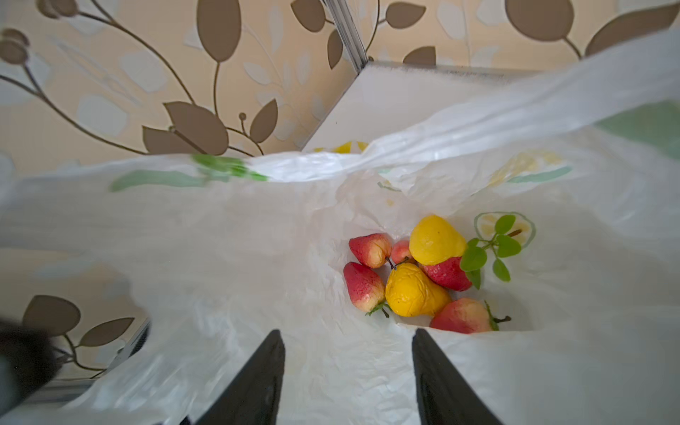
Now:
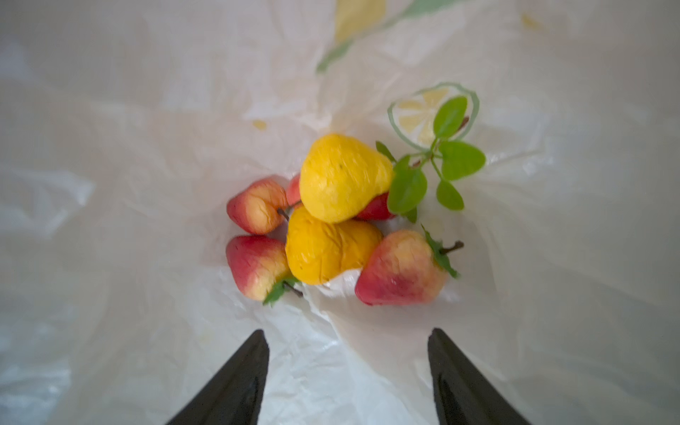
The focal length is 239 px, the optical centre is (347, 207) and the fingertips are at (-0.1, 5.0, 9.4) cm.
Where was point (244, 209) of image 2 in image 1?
[368, 251]
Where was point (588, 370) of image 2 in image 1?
out of view
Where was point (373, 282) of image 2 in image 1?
[445, 322]
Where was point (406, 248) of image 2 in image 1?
[472, 308]
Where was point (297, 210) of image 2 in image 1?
[402, 266]
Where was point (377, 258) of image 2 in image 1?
[452, 308]
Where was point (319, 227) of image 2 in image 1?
[415, 282]
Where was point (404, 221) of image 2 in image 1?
[472, 290]
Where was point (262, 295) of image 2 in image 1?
[368, 309]
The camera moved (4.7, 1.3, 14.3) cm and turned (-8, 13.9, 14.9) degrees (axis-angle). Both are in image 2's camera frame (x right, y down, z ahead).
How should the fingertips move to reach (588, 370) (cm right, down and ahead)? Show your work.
Match in image 1: out of view, so can't triangulate
Estimated depth: about 15.0 cm
Right of the camera: about 15.2 cm
Down from the camera: about 9.6 cm
Offset = (right, down, depth) - fingertips = (15.2, 9.6, 15.0) - (-0.1, 5.0, 9.4) = (15.3, 4.6, 5.6) cm
Would the fingertips close on that exact spot? no
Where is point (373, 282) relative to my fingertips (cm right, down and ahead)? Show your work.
Match in image 1: (445, 322)
Lens distortion: small, but non-square pixels can throw off triangulation
Estimated depth: about 17.3 cm
Right of the camera: about 1.9 cm
Down from the camera: about 5.1 cm
Offset = (right, down, depth) - fingertips = (1.9, 5.1, 17.3) - (-0.1, 5.0, 9.4) = (2.0, 0.1, 7.9) cm
Would the fingertips close on that exact spot? no
